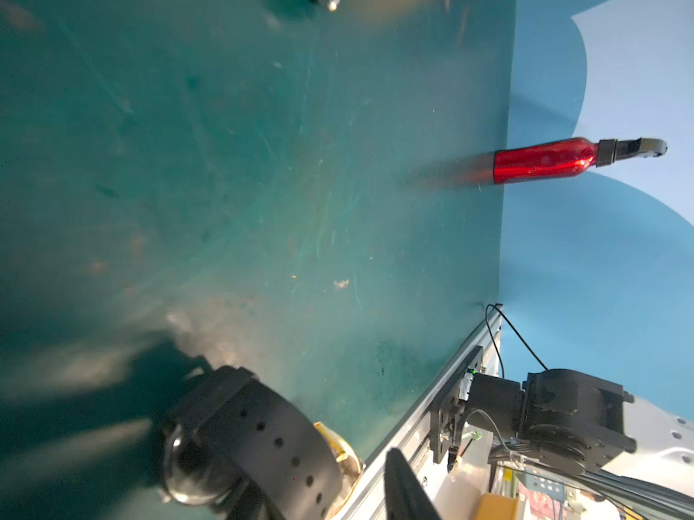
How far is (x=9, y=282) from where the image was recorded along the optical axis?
0.062 m

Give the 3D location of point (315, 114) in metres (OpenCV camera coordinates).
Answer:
(-0.015, -0.062, 0.139)

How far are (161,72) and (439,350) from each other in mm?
320

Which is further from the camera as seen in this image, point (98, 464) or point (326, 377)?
point (326, 377)

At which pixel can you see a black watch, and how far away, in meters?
(270,439), 0.080 meters

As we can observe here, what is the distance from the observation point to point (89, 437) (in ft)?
0.246

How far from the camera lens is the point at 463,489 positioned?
1.443 feet

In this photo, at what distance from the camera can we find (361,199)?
0.575 feet

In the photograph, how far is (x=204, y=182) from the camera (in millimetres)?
98

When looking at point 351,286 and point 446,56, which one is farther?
point 446,56

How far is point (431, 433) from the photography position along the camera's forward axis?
30.7cm

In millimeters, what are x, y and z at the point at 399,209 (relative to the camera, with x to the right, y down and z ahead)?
(37, -33, 217)

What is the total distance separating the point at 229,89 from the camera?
0.103 metres

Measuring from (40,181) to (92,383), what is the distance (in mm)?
48

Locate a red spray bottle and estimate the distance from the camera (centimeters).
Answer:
(545, 160), 43.3 centimeters

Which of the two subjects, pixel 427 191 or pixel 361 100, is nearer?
pixel 361 100

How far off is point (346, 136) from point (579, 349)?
2.070 feet

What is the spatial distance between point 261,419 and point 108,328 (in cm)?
4.8

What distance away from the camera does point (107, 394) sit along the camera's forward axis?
7.8 centimetres
